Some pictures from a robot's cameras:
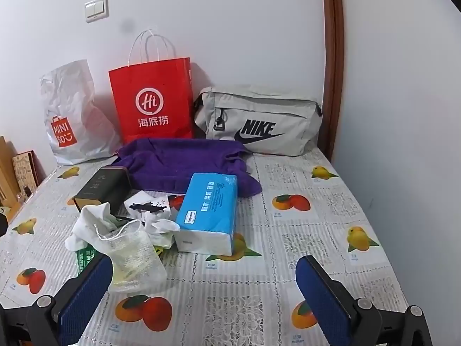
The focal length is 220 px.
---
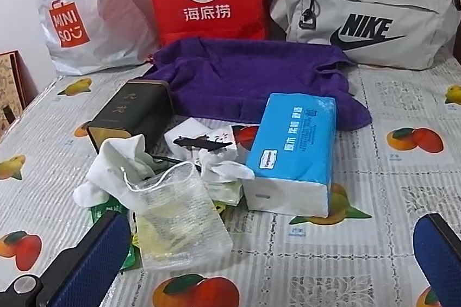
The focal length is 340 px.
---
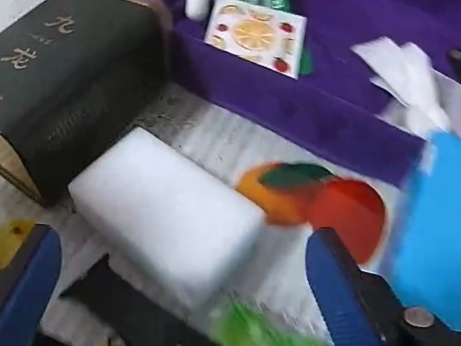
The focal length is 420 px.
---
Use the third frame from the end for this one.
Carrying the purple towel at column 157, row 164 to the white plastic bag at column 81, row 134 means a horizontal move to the left in the frame.
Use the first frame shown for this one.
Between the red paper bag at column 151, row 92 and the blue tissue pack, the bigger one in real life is the red paper bag.
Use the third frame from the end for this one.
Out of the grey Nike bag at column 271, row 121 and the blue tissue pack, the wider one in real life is the grey Nike bag.
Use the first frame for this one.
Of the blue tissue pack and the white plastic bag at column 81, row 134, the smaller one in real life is the blue tissue pack.
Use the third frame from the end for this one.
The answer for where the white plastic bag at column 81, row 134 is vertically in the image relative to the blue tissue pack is up.
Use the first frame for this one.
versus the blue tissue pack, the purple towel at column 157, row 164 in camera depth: farther
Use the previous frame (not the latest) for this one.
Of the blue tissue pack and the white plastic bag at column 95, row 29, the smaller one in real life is the blue tissue pack.
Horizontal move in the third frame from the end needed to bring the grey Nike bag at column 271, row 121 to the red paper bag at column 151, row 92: left.
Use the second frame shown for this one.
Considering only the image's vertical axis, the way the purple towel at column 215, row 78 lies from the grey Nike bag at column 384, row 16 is down.
